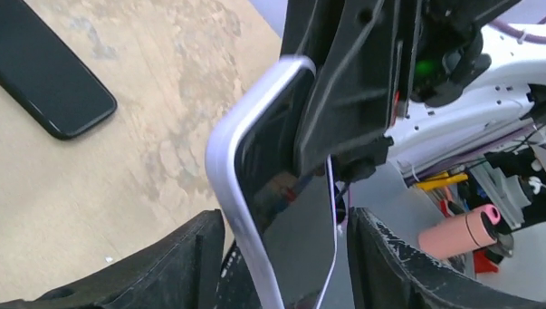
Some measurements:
The Euclidean distance from the phone case at 220,165 to the surface at 341,232 measures 0.495 m.
The 3D distance between the surface at 155,210 and the surface at 282,304 comes to 0.255 m.
Measured point to point, the surface at 129,117 and the surface at 298,52 are 0.290 m apart.
Between the surface at 155,210 and the phone case at 220,165, the one that lies farther from the camera is the surface at 155,210.
Comparing the surface at 282,304 and the surface at 359,217, the smaller distance from the camera belongs to the surface at 359,217.
Of the pair the surface at 129,117 and the surface at 341,232, the one farther out is the surface at 341,232.
